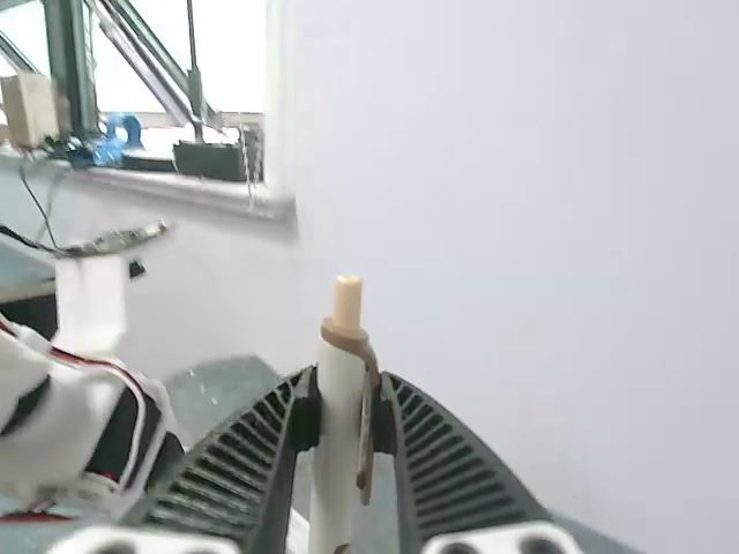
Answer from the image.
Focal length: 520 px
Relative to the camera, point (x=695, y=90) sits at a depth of 0.401 m.
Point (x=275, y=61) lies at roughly 0.679 m from the camera.
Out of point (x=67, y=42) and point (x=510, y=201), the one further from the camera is point (x=67, y=42).
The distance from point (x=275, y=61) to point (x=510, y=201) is 0.376 m.
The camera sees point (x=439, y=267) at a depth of 0.573 m.
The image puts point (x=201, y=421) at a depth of 0.642 m.
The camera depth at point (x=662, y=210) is 0.428 m.
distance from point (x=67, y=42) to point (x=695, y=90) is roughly 1.689 m
